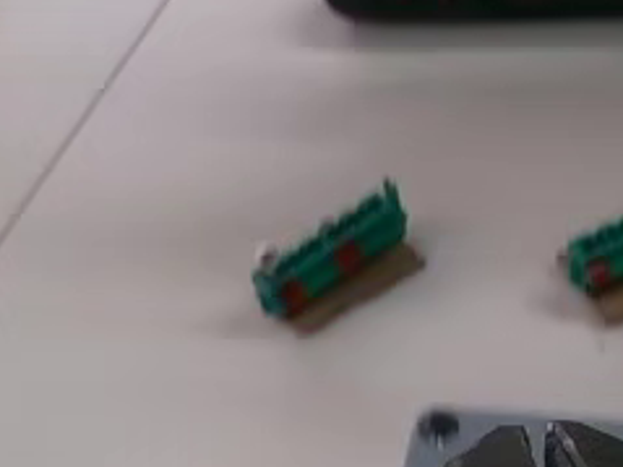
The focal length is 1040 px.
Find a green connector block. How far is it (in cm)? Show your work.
Pixel: (308, 270)
Endpoints: (258, 300), (403, 208)
Size in the image = √((403 - 258)² + (300 - 208)²) = 172 px
Real size ≈ 4.9 cm
Distance = focal length × real size / size in the image = 1040 × 4.9 / 172 = 29.6 cm
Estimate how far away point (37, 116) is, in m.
0.366
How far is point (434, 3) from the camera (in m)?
0.356
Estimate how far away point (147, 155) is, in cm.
34.4
